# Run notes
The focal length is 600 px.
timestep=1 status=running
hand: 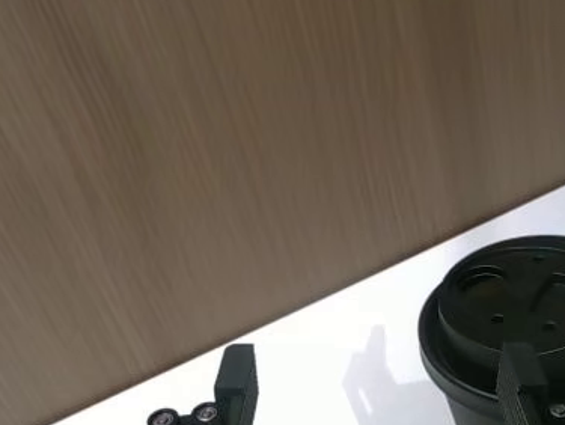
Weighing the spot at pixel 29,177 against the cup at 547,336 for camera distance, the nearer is the cup at 547,336.
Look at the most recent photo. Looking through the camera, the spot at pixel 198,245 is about 0.36 m away.
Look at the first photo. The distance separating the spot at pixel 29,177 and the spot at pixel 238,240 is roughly 0.12 m.
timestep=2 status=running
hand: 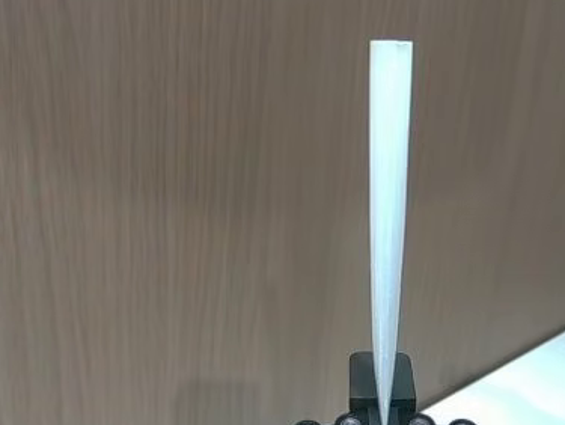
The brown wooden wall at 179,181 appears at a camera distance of 0.28 m.
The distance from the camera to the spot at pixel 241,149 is 0.30 m.
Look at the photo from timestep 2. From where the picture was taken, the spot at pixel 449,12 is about 0.36 m away.
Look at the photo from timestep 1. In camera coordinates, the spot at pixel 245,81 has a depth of 0.34 m.
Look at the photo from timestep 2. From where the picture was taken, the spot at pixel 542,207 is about 0.52 m away.
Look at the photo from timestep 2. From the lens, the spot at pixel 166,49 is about 0.26 m away.
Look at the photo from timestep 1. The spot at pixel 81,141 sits 0.32 m from the camera.
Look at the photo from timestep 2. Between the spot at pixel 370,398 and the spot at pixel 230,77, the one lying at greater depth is the spot at pixel 230,77.
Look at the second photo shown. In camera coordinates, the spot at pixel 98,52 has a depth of 0.24 m.
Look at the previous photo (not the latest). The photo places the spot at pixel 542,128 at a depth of 0.42 m.
